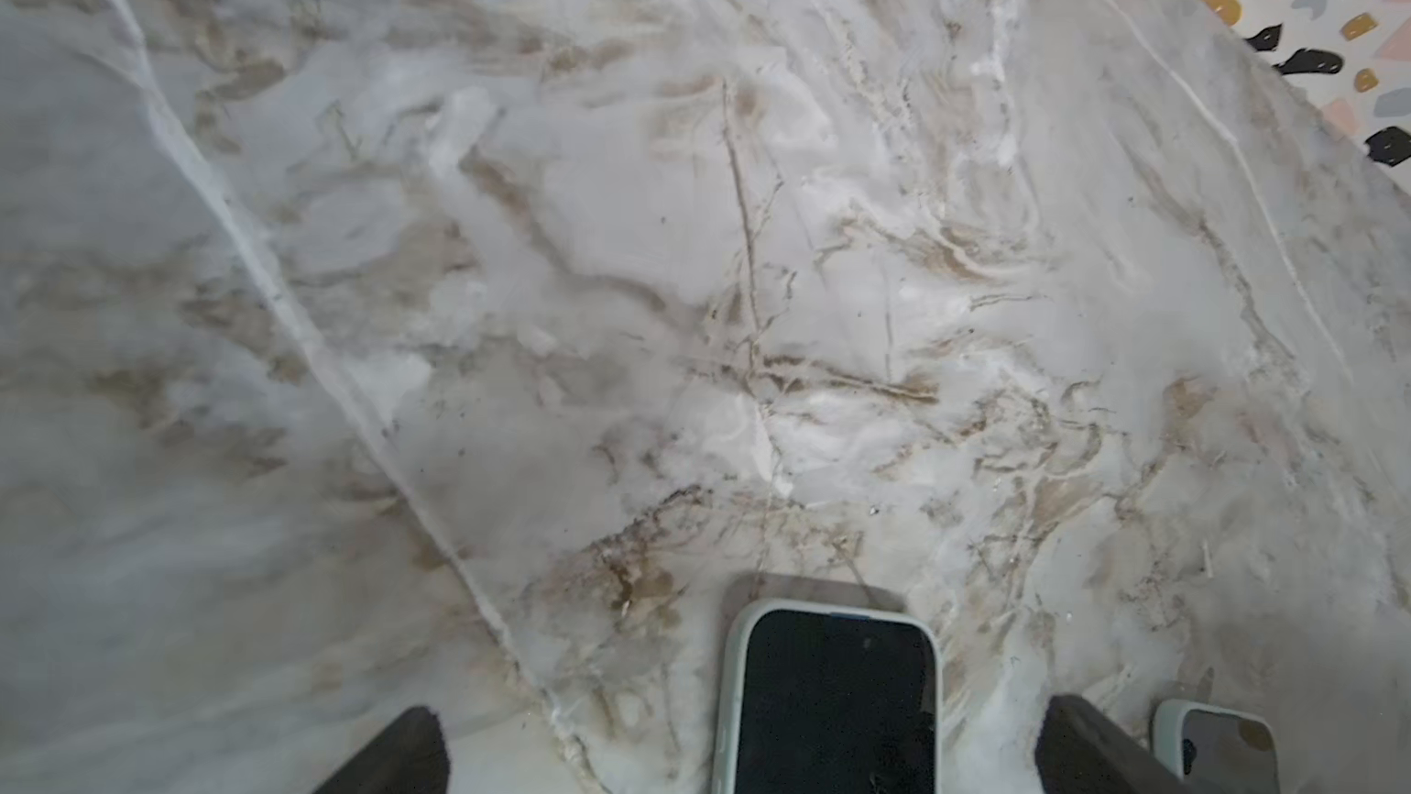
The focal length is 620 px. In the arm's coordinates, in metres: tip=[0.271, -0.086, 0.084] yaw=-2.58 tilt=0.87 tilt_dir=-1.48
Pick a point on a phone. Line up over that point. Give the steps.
Phone: pixel (827, 748)
Spot straight below the gripper: (598, 669)
Offset right in the picture ≈ 0.067 m
Offset up in the picture ≈ -0.023 m
Picture right, in the arm's axes = (cos(yaw), sin(yaw)) = (cos(-2.58), sin(-2.58)) = (-0.846, -0.533)
Picture up, in the arm's axes = (-sin(yaw), cos(yaw)) = (0.533, -0.846)
Move = offset right × picture right + offset up × picture up = 0.067 × (-0.846, -0.533) + (-0.023) × (0.533, -0.846) = (-0.069, -0.016) m
Target = tip + move = (0.271, -0.086) + (-0.069, -0.016) = (0.202, -0.102) m
Length of the move = √((-0.069)² + (-0.016)²) = 0.071 m
Lined up to begin with (within 0.02 m)? 0.071 ≥ 0.02, so no
